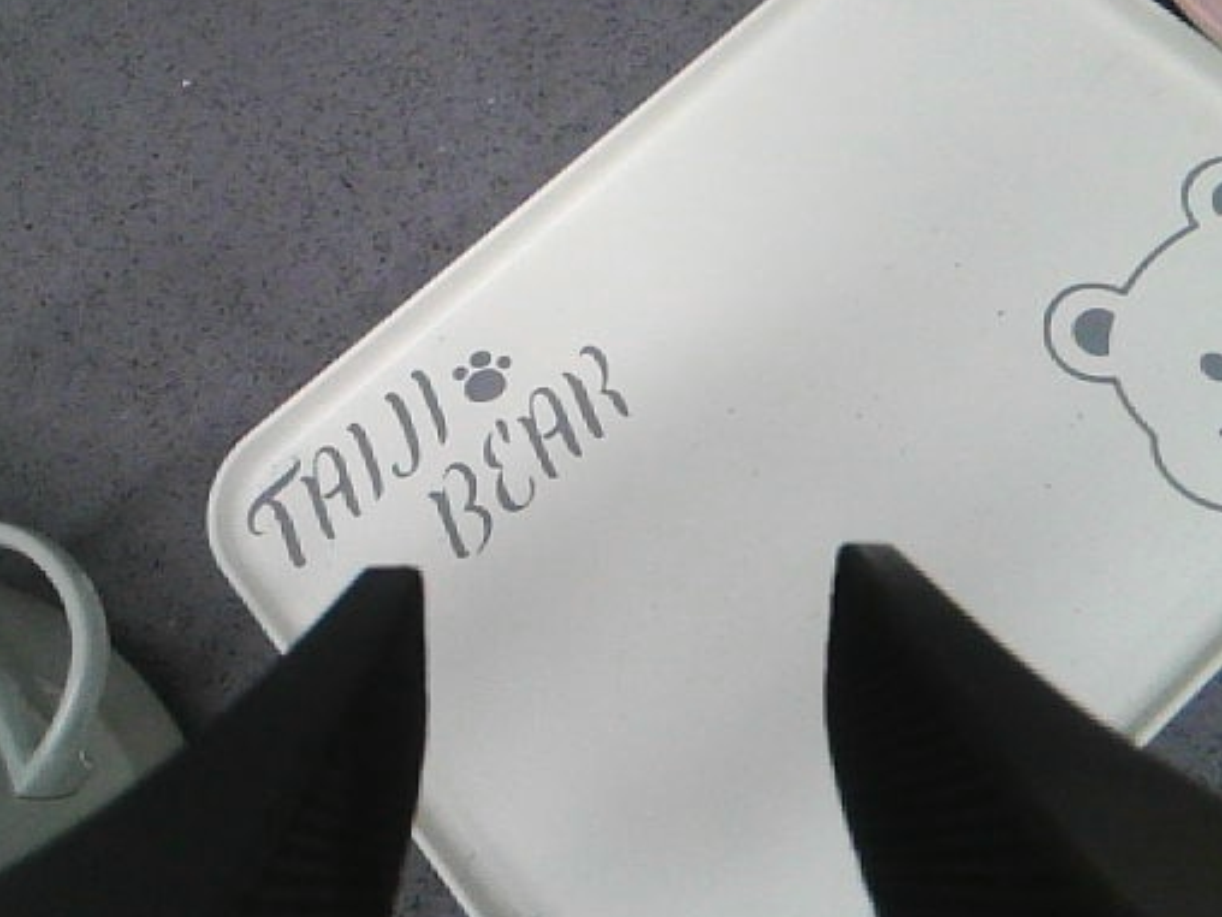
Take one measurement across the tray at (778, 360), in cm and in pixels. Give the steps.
Actual size ≈ 23.0 cm
Edges: (598, 145), (1032, 663)
Size in pixels = √((1032 - 598)² + (663 - 145)²) = 676 px
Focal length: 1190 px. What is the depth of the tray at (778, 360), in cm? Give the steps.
Distance = focal length × actual size / size in pixels = 1190 × 23.0 / 676 = 40.5 cm
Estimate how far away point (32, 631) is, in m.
0.330
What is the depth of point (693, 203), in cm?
43.5
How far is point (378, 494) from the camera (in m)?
0.413
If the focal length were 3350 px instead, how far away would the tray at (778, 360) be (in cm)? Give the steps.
Distance = focal length × actual size / size in pixels = 3350 × 23.0 / 676 = 114.0 cm
